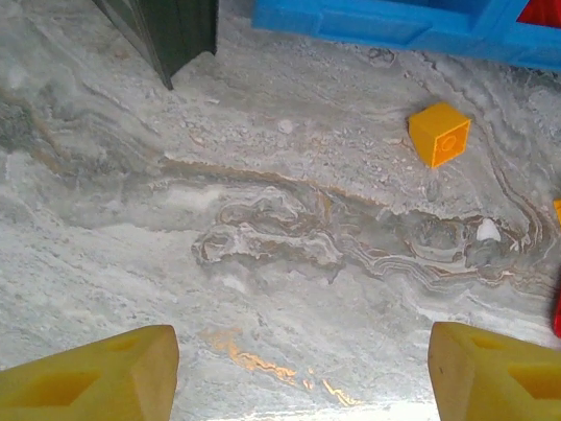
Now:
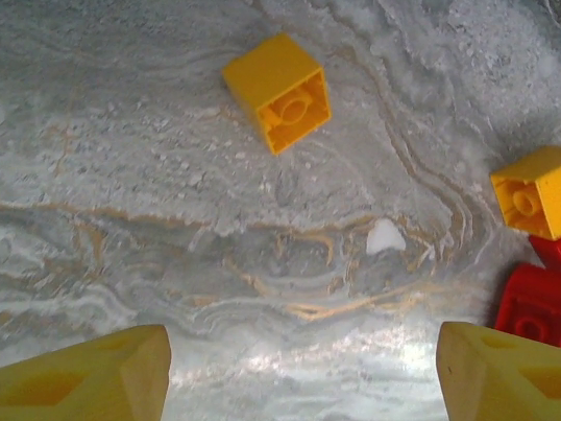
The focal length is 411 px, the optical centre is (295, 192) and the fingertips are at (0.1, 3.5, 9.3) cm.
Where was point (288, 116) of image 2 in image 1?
[445, 145]
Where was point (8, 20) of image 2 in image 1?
[302, 80]
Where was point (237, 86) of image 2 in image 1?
[421, 126]
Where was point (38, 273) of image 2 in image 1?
[293, 220]
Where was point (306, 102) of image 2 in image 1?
[454, 140]
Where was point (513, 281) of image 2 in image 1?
out of view
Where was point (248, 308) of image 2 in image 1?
[405, 263]
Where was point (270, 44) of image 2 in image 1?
[437, 106]
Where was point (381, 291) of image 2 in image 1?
[484, 266]
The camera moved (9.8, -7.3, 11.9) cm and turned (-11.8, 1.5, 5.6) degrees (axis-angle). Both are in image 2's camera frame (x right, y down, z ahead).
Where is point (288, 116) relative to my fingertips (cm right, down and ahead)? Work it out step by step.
Match in image 1: (445, 145)
Lens distortion: small
Without the rotation = (445, 145) rotated by (11.8, -1.5, -5.6) degrees = (430, 42)
Disparity in x = 430 − 288 = 142 px
Pixels from centre = 430 − 295 = 135 px
Depth = (focal length × move right − pixels from centre × move ahead) / disparity = (411 × 9.8 − 135 × 11.9) / 142 = (4027.8 − 1606.5) / 142 = 2421.3 / 142 = 17.1 cm
Right of the camera = (x − centre x) × depth / focal length = (288 − 295) × 17.1 / 411 = -0.3 cm
Down from the camera = (y − centre y) × depth / focal length = (116 − 192) × 17.1 / 411 = -3.2 cm
From the fingertips = (right, down, depth) − fingertips = (-0.3, -3.2, 17.1) − (0.1, 3.5, 9.3) = (-0.4, -6.7, 7.8) cm
Between the fingers? no
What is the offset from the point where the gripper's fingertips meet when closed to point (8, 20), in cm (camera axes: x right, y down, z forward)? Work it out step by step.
Match in image 1: (302, 80)
Lens distortion: small
Without the rotation = (302, 80) rotated by (11.8, -1.5, -5.6) degrees = (275, -17)
Disparity in x = 275 − 8 = 267 px
Pixels from centre = 275 − 295 = -20 px
Depth = (focal length × move right − pixels from centre × move ahead) / disparity = (411 × 9.8 − (-20) × 11.9) / 267 = (4027.8 − (-238)) / 267 = 4265.8 / 267 = 16.0 cm
Right of the camera ≈ -11.4 cm
Down from the camera ≈ -6.8 cm
From the fingertips = (right, down, depth) − fingertips = (-11.4, -6.8, 16.0) − (0.1, 3.5, 9.3) = (-11.5, -10.3, 6.7) cm
Between the fingers? no
